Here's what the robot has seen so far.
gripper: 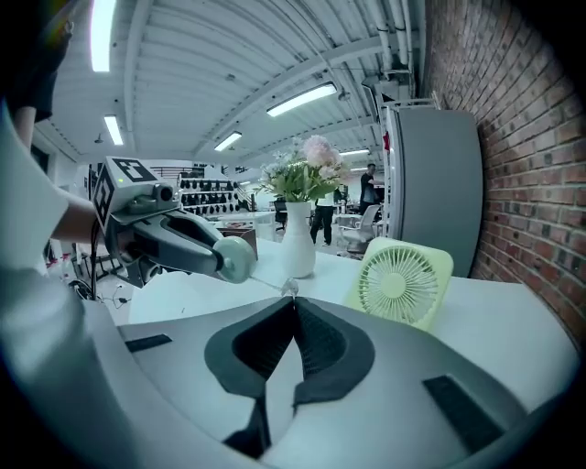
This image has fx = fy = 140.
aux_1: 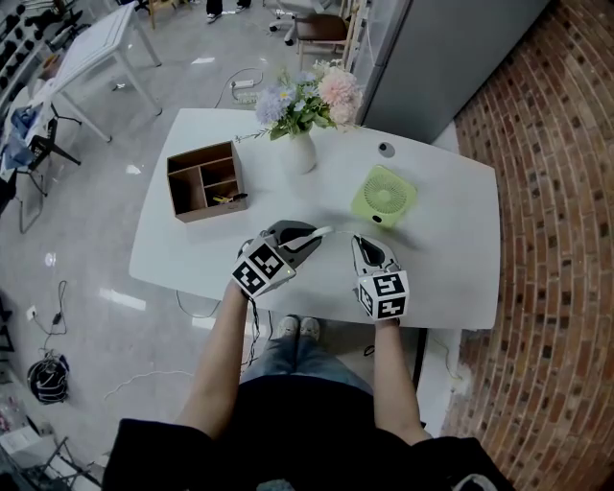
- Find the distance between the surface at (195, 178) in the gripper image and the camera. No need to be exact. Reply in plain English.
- That's 12ft.
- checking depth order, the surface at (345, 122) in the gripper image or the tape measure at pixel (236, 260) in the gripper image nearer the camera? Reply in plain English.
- The tape measure at pixel (236, 260) in the gripper image is nearer the lens.
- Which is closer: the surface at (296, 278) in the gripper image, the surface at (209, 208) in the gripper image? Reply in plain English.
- Pretty sure it's the surface at (296, 278) in the gripper image.
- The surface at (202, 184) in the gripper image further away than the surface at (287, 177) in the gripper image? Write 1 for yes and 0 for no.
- 1
